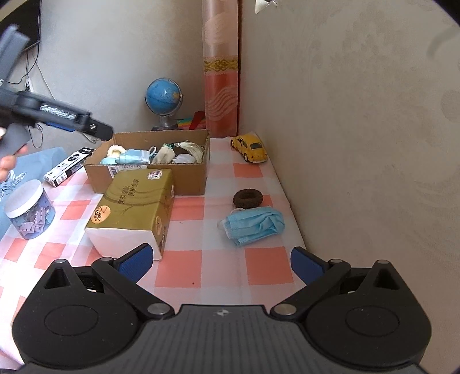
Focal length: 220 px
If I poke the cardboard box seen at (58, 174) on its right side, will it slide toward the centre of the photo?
No.

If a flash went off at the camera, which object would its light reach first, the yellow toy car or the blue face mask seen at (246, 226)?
The blue face mask.

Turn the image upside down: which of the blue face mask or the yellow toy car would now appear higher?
The blue face mask.

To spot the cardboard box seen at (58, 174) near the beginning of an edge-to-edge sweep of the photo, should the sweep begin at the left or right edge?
Left.

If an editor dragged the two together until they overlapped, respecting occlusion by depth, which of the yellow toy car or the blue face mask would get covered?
The yellow toy car.

